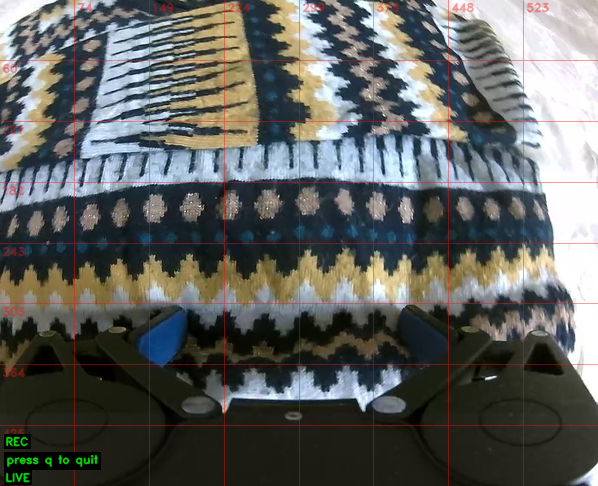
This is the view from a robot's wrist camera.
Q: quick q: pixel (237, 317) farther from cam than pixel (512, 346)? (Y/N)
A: Y.
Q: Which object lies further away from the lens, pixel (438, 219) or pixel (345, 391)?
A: Pixel (438, 219).
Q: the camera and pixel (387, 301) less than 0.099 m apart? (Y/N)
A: N.
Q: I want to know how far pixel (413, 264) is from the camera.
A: ~0.150 m.
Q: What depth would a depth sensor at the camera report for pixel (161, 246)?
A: ~0.134 m.
